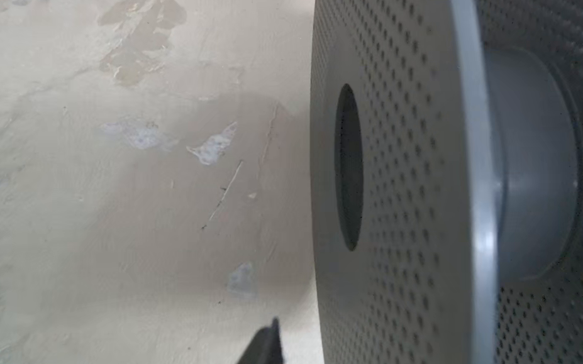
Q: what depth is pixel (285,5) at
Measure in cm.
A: 26.8 cm
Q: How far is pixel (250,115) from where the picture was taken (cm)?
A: 25.6 cm
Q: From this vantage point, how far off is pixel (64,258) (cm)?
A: 24.1 cm
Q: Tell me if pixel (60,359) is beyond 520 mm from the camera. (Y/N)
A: N
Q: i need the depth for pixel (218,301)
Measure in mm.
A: 241 mm
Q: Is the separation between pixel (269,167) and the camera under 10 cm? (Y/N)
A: N
